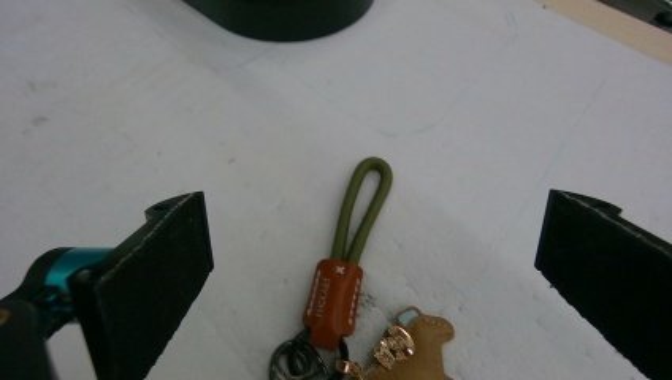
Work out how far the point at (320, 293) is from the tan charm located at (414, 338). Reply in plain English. I get 1.9 inches.
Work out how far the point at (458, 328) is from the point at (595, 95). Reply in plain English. I get 7.8 inches.
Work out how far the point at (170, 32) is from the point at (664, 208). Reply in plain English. I get 13.6 inches.
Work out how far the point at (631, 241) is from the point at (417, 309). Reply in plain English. I get 4.3 inches.
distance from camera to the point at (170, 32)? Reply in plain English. 10.1 inches from the camera.
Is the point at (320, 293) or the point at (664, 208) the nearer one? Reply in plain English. The point at (320, 293), by the look of it.
